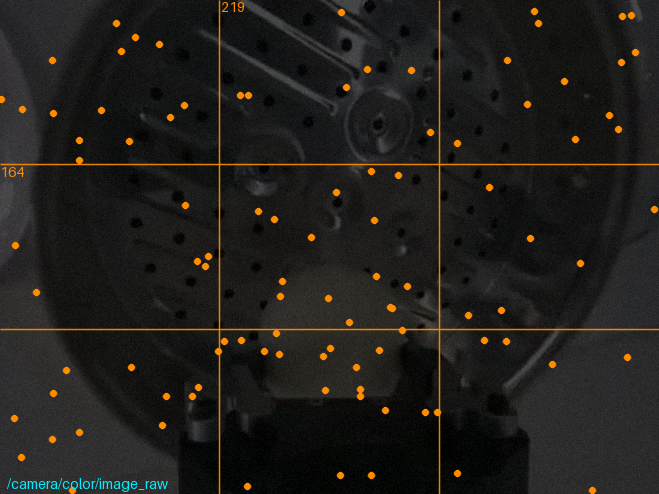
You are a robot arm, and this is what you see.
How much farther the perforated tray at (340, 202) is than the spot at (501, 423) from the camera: 142 mm.
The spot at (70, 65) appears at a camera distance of 163 mm.
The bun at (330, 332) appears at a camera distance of 213 mm.
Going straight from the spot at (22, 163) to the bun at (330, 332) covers 269 mm.
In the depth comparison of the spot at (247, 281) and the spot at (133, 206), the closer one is the spot at (133, 206).
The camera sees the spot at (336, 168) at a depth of 262 mm.
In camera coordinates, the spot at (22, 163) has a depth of 314 mm.
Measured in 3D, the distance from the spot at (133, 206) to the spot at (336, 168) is 116 mm.
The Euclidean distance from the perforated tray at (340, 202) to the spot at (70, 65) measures 156 mm.
